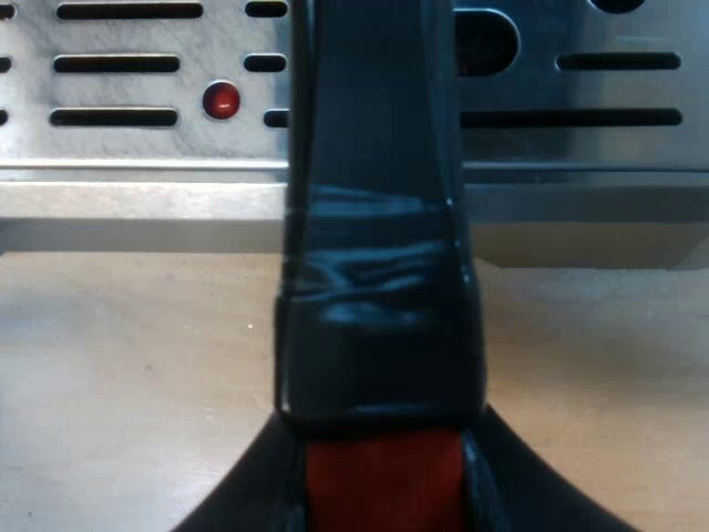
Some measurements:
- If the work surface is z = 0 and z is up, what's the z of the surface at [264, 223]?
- 46mm
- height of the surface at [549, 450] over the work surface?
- 0mm
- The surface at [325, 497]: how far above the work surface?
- 157mm
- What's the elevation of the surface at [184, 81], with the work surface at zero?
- 56mm
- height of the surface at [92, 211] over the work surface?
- 51mm
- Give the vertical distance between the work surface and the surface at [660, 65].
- 58mm
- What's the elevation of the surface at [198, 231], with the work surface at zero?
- 40mm
